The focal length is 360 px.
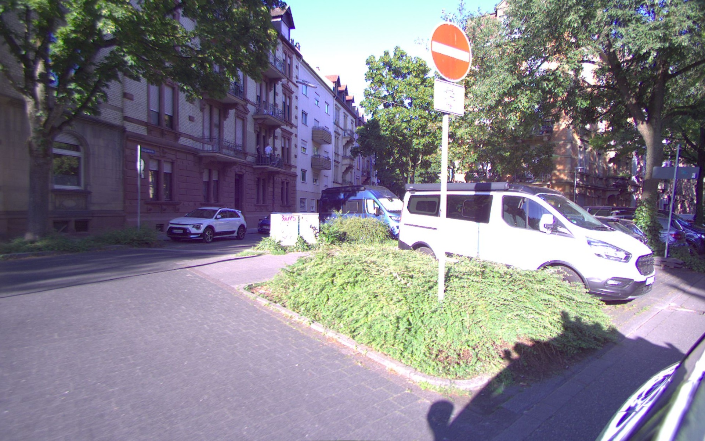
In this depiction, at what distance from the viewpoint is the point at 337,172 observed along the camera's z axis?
1947 inches

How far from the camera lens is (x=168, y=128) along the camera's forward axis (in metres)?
18.8

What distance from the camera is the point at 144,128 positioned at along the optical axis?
17.4 meters

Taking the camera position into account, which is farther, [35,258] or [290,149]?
[290,149]

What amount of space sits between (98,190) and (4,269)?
920 centimetres

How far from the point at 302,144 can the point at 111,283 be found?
31.6m

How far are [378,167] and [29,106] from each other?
2616 centimetres

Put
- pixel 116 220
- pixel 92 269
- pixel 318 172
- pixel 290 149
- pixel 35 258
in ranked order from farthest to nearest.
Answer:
pixel 318 172, pixel 290 149, pixel 116 220, pixel 35 258, pixel 92 269

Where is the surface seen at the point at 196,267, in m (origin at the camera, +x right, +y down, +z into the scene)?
(-3.37, 1.10, 8.14)

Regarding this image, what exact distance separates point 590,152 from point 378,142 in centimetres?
1677

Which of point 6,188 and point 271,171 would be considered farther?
point 271,171

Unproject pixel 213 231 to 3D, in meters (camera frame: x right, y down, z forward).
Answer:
(-5.94, 0.64, 16.19)

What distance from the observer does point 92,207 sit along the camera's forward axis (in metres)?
15.1

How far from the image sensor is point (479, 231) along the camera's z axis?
7249 mm

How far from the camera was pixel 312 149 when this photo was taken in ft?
130

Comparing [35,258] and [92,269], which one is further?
[35,258]

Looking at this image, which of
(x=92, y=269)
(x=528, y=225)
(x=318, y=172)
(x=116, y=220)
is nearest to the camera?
(x=528, y=225)

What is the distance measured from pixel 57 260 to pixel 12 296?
3.76 metres

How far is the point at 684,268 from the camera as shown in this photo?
10.4 m

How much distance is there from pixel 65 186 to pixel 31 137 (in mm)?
5445

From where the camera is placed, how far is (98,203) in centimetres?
1535

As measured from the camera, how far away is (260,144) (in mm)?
28827

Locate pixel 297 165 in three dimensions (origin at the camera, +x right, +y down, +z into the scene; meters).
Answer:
(-4.89, -4.77, 35.44)
